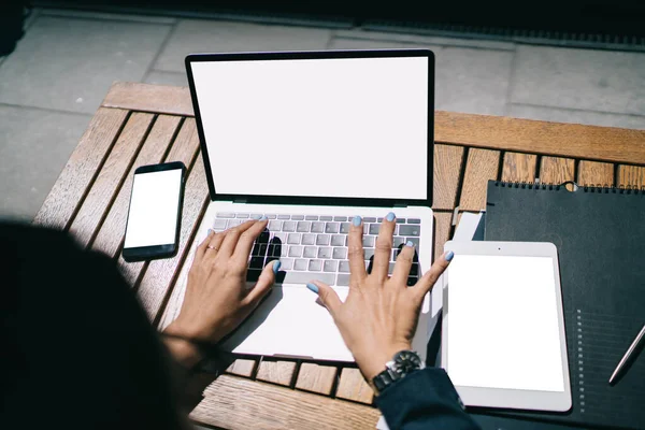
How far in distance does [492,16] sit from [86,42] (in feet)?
6.74

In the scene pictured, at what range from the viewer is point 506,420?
82 cm

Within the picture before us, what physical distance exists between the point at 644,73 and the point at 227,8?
204 cm

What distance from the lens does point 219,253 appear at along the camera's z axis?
1.03 metres

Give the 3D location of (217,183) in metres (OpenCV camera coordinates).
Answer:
(-0.22, -0.07, 1.14)

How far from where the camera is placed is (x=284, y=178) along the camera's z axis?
112 centimetres

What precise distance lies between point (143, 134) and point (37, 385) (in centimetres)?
93

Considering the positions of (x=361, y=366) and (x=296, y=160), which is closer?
(x=361, y=366)

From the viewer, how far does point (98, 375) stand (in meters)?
0.53

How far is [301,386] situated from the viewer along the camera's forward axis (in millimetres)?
934

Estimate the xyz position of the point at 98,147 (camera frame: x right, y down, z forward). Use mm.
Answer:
(-557, -167, 1343)

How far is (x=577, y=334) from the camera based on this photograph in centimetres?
86

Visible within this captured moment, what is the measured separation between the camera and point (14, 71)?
273 cm

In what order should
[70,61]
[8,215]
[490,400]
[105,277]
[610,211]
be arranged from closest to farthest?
1. [105,277]
2. [490,400]
3. [610,211]
4. [8,215]
5. [70,61]

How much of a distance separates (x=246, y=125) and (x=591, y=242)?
0.67 metres

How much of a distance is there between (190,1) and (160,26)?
0.72 ft

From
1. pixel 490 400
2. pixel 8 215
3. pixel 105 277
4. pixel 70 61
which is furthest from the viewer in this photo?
pixel 70 61

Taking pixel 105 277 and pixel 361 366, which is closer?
pixel 105 277

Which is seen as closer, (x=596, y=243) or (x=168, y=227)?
(x=596, y=243)

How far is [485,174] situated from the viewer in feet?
3.85

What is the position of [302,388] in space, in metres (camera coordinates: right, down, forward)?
(-0.03, 0.30, 0.93)

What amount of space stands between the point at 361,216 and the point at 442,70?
1573mm

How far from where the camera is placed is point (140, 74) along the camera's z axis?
8.71ft
